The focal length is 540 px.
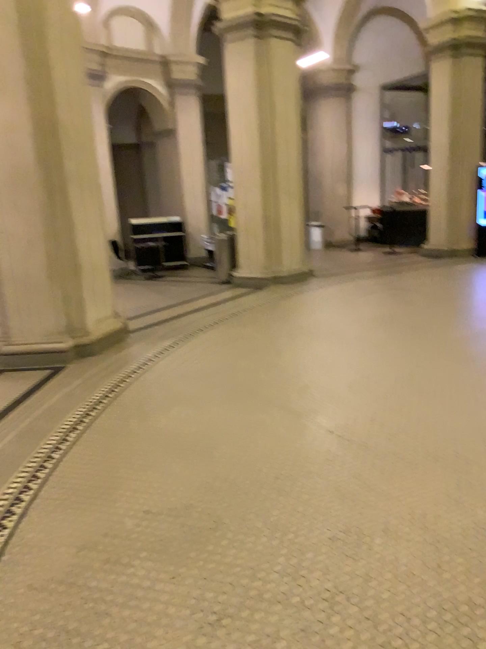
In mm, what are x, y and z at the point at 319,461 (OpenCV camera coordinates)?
(439, 820, 3064)

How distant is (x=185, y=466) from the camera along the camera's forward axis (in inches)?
122

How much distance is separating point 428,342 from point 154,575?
11.4 ft

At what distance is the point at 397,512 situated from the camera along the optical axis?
2543 millimetres

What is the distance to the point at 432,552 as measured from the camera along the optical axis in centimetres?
225

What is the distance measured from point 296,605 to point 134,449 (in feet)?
5.29

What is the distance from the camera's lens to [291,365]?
4586mm

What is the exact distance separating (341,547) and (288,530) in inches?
10.3

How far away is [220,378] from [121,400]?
83 cm

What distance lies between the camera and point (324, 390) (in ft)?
13.4

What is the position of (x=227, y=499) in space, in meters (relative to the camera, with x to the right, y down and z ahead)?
(-0.07, 0.93, 2.75)

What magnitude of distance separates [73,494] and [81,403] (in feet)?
4.43

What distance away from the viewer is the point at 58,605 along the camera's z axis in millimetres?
2098

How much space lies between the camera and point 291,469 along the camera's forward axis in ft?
9.86

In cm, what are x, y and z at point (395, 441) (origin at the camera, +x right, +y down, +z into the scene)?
(93, 75, 325)

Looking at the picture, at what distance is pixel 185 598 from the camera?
6.90 feet

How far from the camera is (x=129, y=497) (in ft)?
9.27

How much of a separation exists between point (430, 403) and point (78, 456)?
2.39 meters
